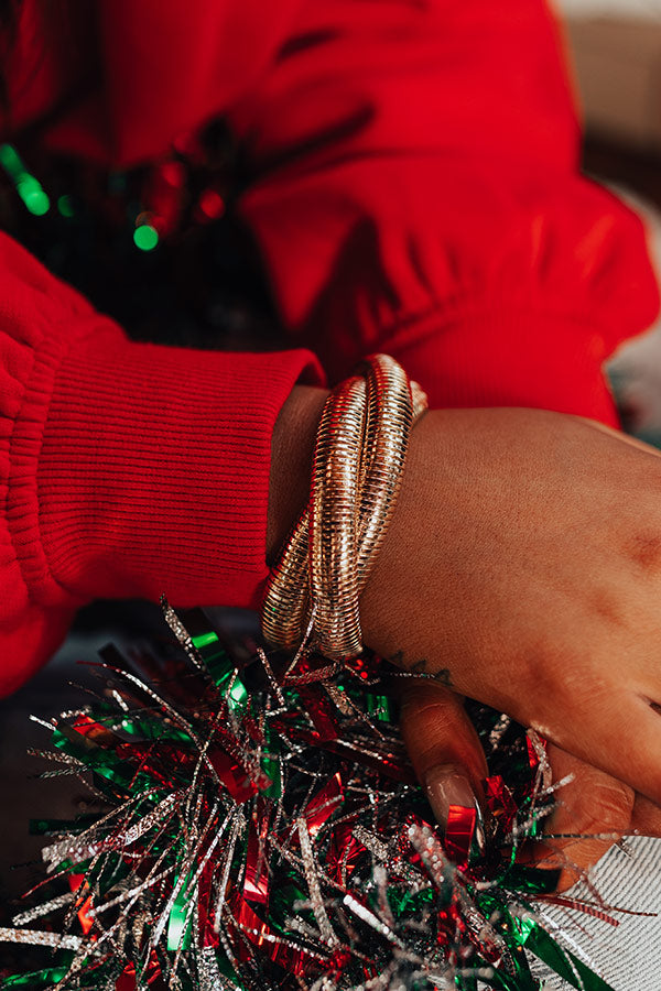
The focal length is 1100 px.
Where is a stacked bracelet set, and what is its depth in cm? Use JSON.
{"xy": [344, 511], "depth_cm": 24.3}
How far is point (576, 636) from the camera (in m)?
0.24
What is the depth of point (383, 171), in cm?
34.9
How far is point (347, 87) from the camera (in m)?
0.36
